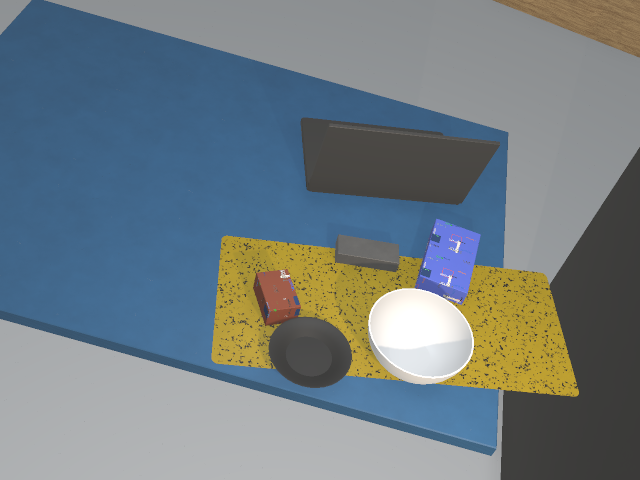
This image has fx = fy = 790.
Tell me how far into the scene the spot at pixel <178, 1> sits, measured from the camera.
Answer:
Its depth is about 355cm.
Tell me how far into the scene the laptop at <391, 161> sits, measured from the camera.
Answer:
Its depth is about 157cm.
Tell me how far into the scene the spot at pixel <286, 312> sits, measured from the camera.
Answer:
Its depth is about 139cm.
Tell me how far into the scene the box at <367, 253> sits, measured from the camera.
Answer:
Its depth is about 153cm.
Tell me how far into the scene the plate at <310, 352> sits, measured from the camera.
Answer:
Its depth is about 138cm.
Tell me how far into the scene the spot at pixel <391, 161> sits, measured from the camera.
Answer:
Its depth is about 157cm.
Which one's nearer, the spot at pixel <302, 317> or the spot at pixel <130, 375>?
Answer:
It's the spot at pixel <302, 317>.
